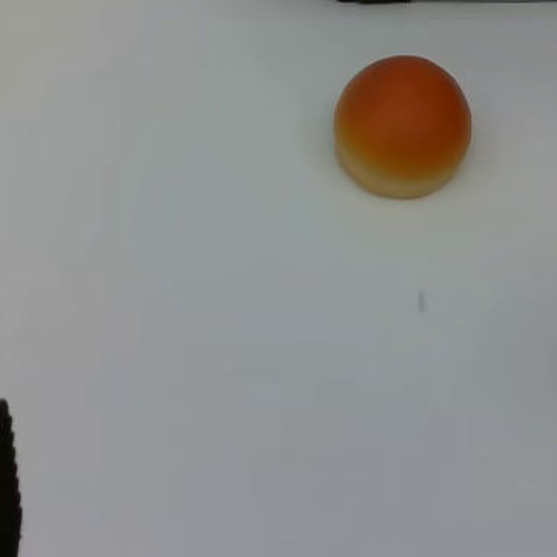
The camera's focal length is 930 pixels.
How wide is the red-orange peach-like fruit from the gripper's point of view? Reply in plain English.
I'd say 64 mm.

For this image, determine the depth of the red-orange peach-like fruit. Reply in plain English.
It's 423 mm away.

